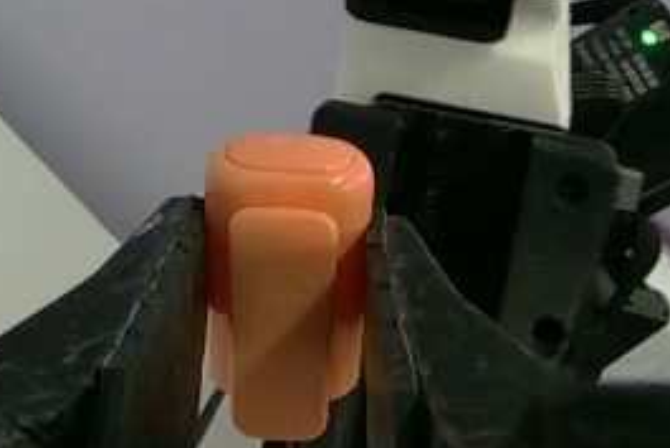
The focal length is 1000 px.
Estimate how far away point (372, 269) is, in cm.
11.9
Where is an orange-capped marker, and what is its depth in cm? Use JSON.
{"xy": [289, 193], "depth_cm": 13.2}
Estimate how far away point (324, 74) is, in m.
0.78
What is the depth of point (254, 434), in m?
0.15
